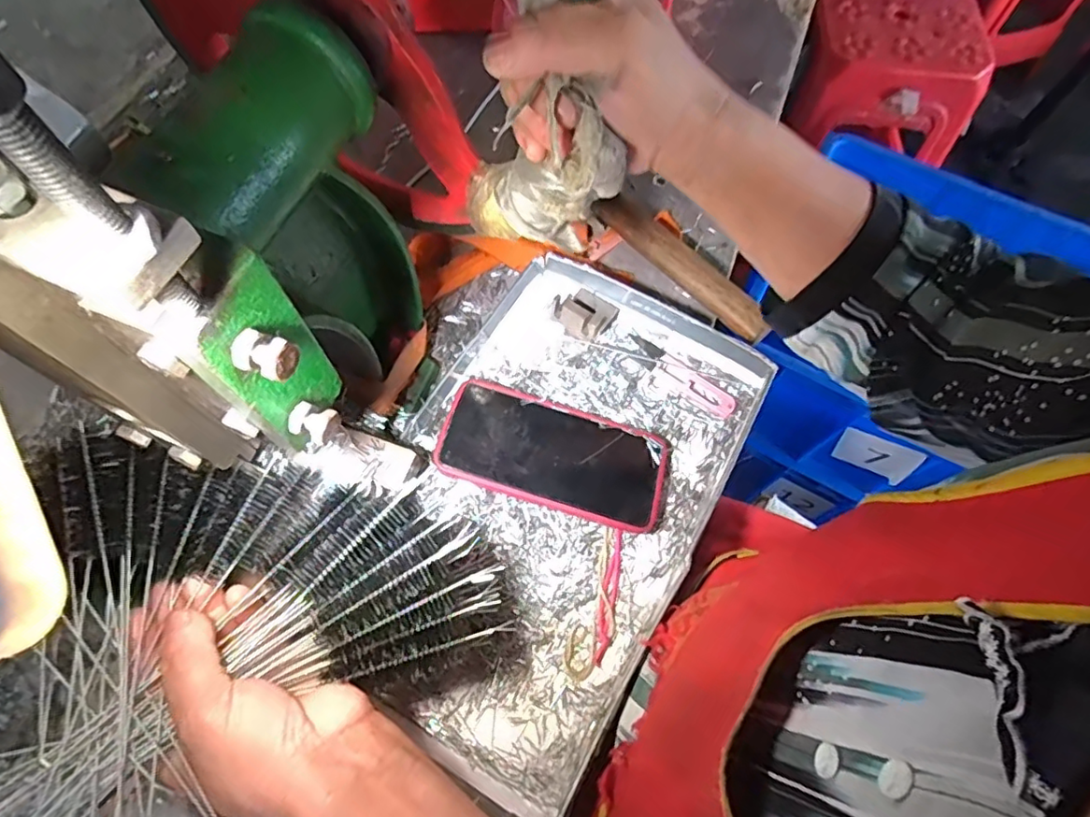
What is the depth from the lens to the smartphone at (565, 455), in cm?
42.2
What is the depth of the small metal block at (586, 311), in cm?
47.8
